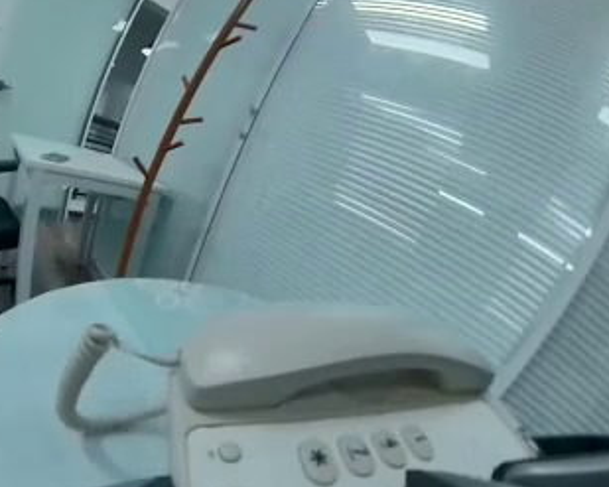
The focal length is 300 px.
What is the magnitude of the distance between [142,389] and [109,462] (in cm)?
9.3

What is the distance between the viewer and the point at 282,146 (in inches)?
40.65

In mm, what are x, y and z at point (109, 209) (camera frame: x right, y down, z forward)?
(-1146, -257, 1621)

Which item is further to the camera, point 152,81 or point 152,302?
point 152,81

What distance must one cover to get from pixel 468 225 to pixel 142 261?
136.1cm

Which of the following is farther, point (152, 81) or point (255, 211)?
point (152, 81)

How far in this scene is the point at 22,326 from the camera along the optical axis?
24.4 centimetres

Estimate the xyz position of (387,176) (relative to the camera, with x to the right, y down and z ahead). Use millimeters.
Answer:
(226, -189, 843)

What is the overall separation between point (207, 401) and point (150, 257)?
4.669 feet

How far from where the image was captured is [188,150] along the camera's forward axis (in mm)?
1285

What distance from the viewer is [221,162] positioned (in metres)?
1.16

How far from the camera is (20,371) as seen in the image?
192 millimetres

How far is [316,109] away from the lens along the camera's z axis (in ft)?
3.25

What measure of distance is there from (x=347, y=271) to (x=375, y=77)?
0.59 metres

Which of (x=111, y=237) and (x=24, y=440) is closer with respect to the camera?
(x=24, y=440)

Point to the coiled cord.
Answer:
(71,393)

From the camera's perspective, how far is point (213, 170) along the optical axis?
1.18 m

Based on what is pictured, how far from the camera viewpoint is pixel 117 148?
166.9 centimetres
